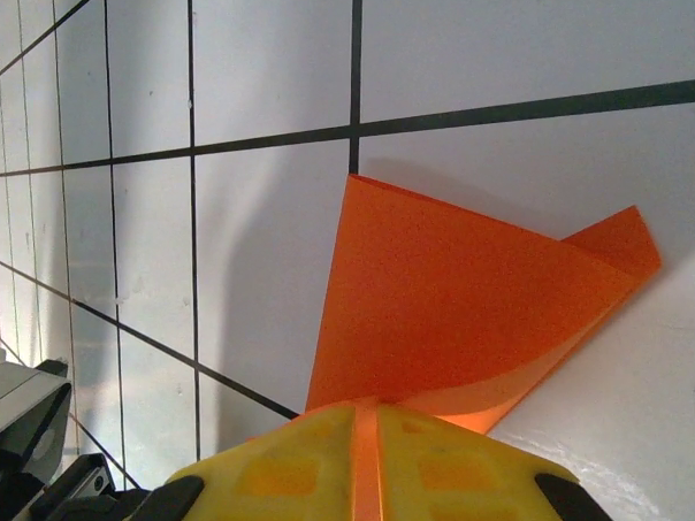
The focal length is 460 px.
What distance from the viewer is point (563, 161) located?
0.096 m

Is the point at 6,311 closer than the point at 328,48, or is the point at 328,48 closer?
the point at 328,48

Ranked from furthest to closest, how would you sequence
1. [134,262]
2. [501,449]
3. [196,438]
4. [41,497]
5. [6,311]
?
[6,311], [134,262], [196,438], [41,497], [501,449]

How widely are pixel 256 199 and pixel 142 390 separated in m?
0.161

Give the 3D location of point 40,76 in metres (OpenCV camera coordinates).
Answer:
(-0.245, -0.147, 0.364)

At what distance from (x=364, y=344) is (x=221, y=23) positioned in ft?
0.468

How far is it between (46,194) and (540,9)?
40.3 centimetres

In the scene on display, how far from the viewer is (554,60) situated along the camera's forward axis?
0.314ft

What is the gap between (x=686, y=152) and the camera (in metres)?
0.081

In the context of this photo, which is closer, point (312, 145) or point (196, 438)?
point (312, 145)

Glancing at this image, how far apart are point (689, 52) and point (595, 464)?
8.3 centimetres

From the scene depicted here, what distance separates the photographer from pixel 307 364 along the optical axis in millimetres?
160

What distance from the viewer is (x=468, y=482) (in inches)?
2.78

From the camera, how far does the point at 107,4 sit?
10.23 inches

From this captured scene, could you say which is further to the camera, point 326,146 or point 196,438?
point 196,438

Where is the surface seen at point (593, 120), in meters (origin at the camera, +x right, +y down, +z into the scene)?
(0.050, -0.029, 0.091)

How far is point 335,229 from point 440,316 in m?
0.053

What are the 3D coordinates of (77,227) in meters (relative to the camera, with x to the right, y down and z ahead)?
(-0.193, -0.024, 0.326)

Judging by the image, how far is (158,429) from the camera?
0.255m

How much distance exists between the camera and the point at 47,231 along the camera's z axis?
0.382 meters

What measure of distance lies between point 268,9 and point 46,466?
189mm

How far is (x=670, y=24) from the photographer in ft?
0.267

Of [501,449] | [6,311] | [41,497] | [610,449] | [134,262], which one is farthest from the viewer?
[6,311]
